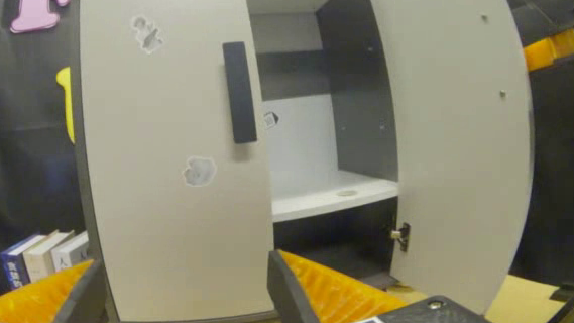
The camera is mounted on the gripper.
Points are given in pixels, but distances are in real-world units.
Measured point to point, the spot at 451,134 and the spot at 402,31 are 19.4 cm apart.
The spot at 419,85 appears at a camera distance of 45.9 cm.
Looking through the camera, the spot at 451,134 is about 41.8 cm away.
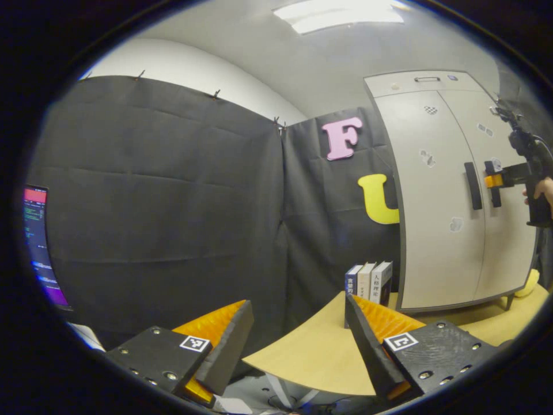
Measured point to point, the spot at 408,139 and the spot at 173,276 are 99.7 cm apart.
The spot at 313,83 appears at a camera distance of 191.6 cm.
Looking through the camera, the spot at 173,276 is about 60.5 cm away.
